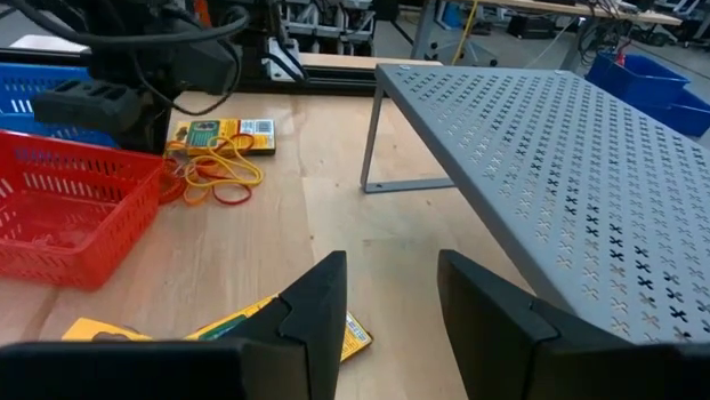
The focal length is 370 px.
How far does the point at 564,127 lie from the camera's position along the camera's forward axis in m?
0.277

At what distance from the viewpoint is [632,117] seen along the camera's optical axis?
30.9 centimetres

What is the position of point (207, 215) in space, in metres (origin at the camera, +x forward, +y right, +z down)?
(0.345, -0.138, 0.015)

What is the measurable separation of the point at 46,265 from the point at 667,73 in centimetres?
364.0

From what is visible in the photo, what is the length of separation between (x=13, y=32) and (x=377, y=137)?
3.221m

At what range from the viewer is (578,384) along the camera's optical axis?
0.049 m

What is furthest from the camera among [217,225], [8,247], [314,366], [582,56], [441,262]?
[582,56]

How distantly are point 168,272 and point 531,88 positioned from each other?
1.133 feet

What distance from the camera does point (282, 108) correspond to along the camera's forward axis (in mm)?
530

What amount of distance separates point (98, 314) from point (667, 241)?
0.349 m

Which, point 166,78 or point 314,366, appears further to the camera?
point 166,78

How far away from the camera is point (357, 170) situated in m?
0.432

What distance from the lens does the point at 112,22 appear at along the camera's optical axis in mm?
261

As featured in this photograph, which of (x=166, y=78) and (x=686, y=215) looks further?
(x=166, y=78)

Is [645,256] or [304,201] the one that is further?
[304,201]

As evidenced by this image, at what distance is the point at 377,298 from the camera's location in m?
0.297

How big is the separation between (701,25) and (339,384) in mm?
6008

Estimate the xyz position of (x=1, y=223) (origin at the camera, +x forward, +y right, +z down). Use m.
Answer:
(0.304, -0.293, 0.019)

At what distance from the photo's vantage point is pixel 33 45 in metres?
0.573

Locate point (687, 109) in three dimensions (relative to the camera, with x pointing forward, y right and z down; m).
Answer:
(2.729, 2.478, -0.675)

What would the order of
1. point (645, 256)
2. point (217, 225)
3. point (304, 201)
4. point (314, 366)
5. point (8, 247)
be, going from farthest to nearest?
point (304, 201), point (217, 225), point (8, 247), point (645, 256), point (314, 366)

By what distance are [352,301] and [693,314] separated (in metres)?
0.204

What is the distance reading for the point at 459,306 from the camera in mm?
87
